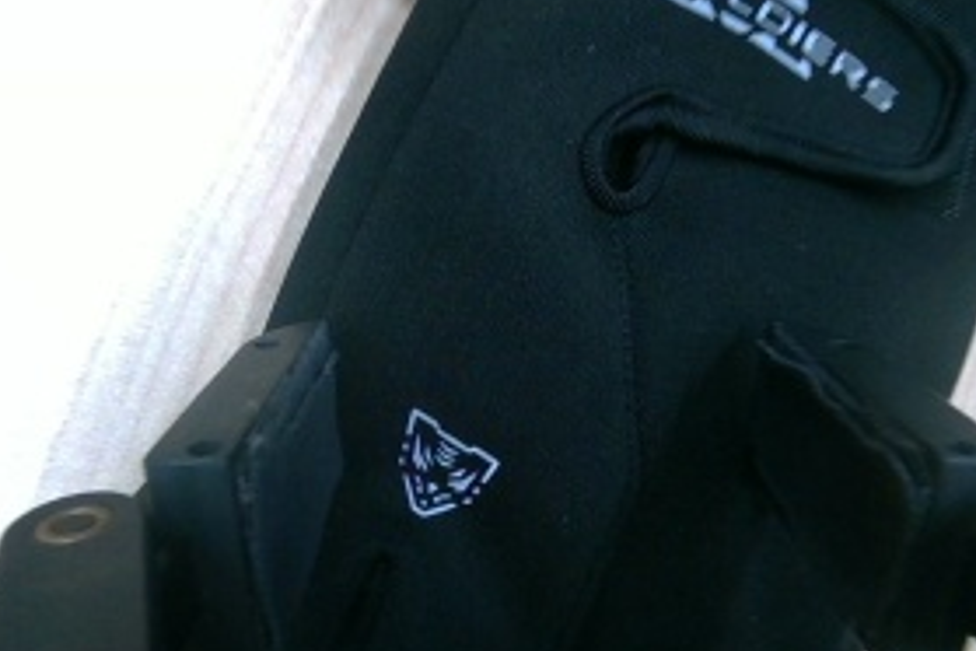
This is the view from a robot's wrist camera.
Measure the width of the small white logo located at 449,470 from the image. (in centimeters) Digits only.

1.1

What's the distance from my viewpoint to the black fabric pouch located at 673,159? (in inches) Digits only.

3.9

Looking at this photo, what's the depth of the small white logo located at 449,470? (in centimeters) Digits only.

9.7

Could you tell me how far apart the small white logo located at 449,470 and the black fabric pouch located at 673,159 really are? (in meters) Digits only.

0.050

